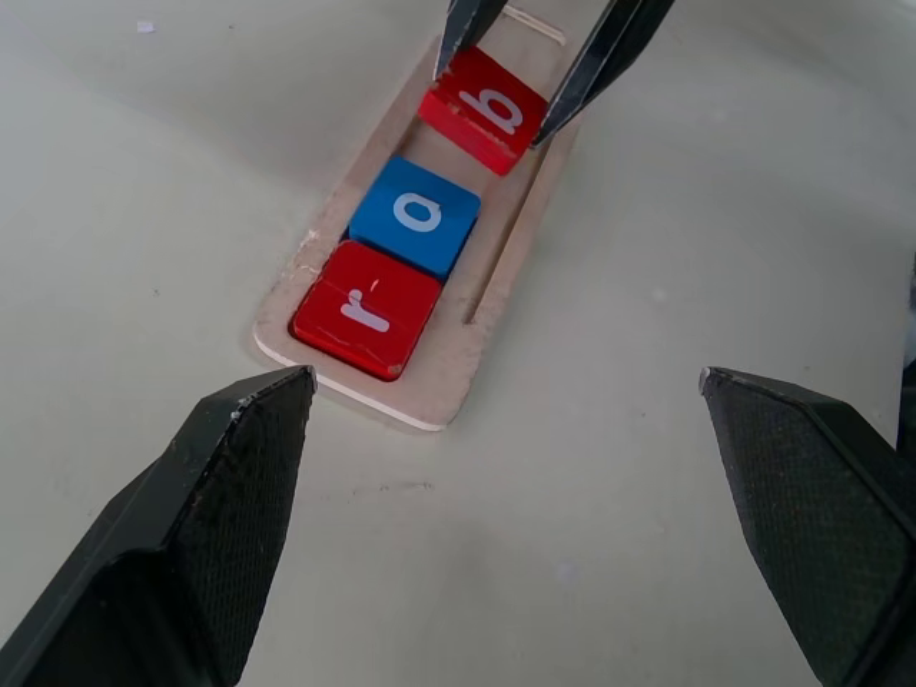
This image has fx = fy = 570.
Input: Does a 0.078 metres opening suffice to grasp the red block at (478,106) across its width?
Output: yes
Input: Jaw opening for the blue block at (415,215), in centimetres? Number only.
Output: 3.2
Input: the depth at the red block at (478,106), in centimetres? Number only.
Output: 16.1
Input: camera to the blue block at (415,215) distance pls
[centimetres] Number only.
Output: 16.7
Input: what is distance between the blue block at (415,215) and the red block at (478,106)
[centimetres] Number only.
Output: 3.6
